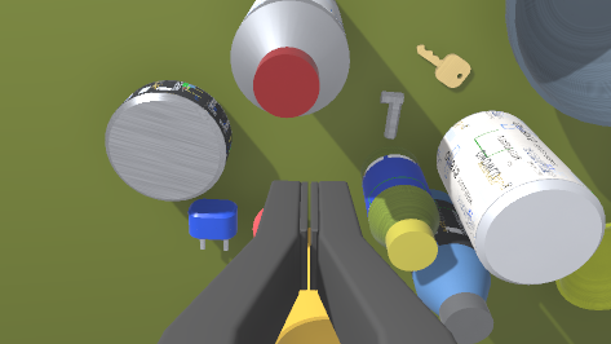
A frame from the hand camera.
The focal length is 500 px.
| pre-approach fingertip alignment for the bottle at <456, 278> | right: 9.2 centimetres, down: 13.6 centimetres |
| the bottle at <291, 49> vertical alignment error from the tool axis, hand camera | up: 1.7 centimetres |
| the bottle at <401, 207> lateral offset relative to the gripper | right: 5.7 centimetres |
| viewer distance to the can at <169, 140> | 34.3 centimetres |
